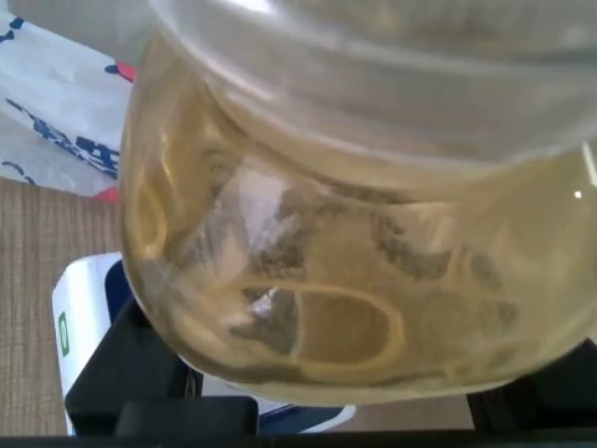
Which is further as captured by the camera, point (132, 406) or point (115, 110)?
point (115, 110)

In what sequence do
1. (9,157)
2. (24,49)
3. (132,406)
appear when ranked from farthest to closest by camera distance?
1. (9,157)
2. (24,49)
3. (132,406)

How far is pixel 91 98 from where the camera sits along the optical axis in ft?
0.522

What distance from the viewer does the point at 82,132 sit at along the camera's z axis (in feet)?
0.579

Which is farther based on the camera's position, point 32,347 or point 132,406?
point 32,347

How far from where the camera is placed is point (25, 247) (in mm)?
191

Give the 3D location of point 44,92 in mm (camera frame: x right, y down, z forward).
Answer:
(-102, -53, 158)

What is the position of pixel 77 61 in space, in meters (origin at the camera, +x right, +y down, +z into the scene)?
(-0.083, -0.062, 0.150)

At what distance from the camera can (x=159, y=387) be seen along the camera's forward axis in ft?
0.236

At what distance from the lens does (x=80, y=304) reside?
15.3cm

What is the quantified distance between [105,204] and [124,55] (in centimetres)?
10.6

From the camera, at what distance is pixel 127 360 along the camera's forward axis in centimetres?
7.6

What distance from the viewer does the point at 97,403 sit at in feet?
0.226

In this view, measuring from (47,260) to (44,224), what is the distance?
0.019 metres

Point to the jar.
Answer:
(386, 237)

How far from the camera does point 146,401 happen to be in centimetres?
6.8

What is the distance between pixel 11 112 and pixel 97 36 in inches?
4.31

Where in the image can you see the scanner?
[91,361]
